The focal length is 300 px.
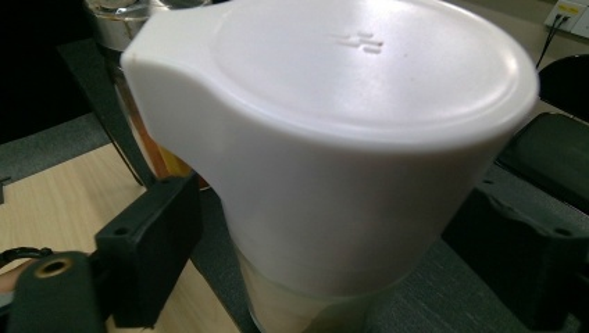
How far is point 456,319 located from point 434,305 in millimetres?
12

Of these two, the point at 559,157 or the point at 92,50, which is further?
the point at 559,157

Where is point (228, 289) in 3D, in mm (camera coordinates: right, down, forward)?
(-35, 66, 161)

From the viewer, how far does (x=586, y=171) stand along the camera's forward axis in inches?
46.41

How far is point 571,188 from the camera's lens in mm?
1104

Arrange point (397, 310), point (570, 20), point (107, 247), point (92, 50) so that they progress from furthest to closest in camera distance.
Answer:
point (570, 20) > point (92, 50) > point (397, 310) > point (107, 247)

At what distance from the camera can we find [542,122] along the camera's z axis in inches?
55.42

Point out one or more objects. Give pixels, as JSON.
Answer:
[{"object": "white-lidded jar", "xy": [334, 139]}]

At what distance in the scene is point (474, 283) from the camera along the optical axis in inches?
6.68

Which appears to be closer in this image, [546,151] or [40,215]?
[40,215]

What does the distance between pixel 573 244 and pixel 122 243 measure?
0.093 m

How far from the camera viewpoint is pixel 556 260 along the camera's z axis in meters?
0.063

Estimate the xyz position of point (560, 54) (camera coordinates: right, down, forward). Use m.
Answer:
(1.489, -0.623, 1.677)

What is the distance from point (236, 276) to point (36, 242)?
33.7cm

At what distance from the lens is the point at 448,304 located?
16.1 centimetres

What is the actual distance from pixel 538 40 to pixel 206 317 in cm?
227.2

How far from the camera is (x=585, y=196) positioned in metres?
1.079

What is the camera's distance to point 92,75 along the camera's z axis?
295mm
